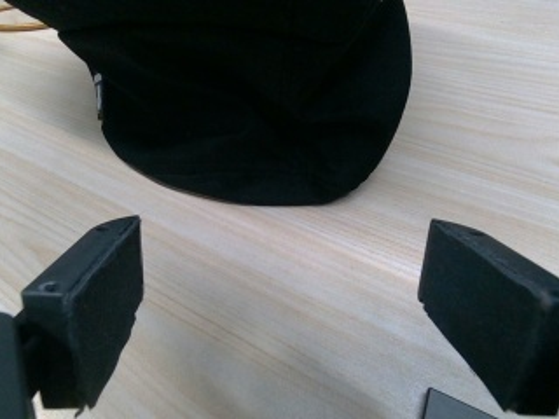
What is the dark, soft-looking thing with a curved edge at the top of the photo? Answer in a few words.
A black cap, it seems
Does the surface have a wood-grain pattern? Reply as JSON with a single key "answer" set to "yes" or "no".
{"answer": "yes"}
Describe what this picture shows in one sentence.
A black fabric item that looks like a cap lies on a pale wood-grain surface, seen between the two dark jaws of a gripper.
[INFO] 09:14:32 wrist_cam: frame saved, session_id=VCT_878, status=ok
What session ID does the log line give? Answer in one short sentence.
The session ID is VCT_878.
Less than 200 millimetres from the camera: is that where the hat at (250, 96) is?
Yep.
what's the real distance the spot at (477, 65) to the hat at (250, 96)
I need it in mm.
192 millimetres.
the depth at the spot at (13, 147)? I need it in mm.
207 millimetres.
What depth does the camera see the spot at (364, 98) at? I need it in mm.
177 millimetres.
